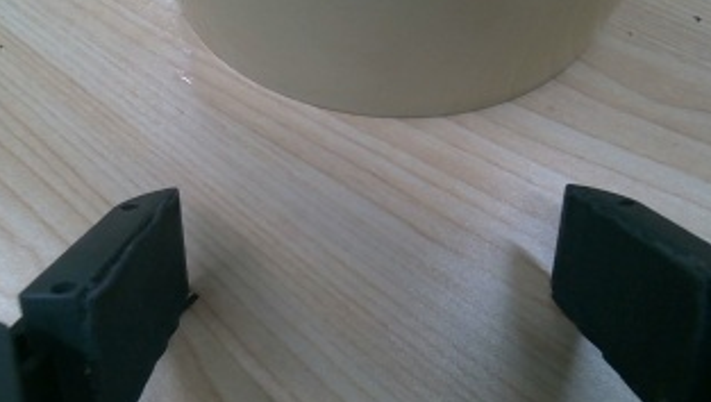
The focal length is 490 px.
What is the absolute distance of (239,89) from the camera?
125mm

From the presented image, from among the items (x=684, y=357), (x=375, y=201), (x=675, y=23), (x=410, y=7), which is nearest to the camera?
(x=684, y=357)

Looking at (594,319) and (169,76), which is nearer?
(594,319)

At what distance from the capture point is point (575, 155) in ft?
0.40

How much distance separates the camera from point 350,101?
0.12m

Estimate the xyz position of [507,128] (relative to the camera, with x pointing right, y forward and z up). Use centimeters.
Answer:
(3.8, 12.4, 1.8)

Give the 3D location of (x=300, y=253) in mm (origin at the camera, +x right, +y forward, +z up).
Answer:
(-12, 106, -11)

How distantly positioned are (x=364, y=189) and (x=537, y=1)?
0.05 meters

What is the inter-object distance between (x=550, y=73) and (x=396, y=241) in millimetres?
61

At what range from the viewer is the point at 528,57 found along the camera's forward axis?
11.3cm

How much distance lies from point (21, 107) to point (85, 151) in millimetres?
23

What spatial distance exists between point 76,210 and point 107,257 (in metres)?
0.06

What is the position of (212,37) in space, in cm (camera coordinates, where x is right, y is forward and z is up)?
(-3.7, 12.5, 4.3)

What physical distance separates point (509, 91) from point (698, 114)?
0.162 ft

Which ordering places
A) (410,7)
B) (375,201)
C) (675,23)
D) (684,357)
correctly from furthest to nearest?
(675,23)
(375,201)
(410,7)
(684,357)

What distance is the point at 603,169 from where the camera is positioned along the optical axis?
0.393 feet

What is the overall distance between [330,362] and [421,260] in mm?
29

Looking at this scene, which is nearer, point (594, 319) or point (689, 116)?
point (594, 319)

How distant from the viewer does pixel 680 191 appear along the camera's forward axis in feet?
0.39

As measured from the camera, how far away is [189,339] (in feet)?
0.32

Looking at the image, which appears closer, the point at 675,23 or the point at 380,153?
the point at 380,153

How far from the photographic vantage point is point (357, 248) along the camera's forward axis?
10.7 centimetres

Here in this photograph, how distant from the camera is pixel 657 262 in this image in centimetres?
7.0
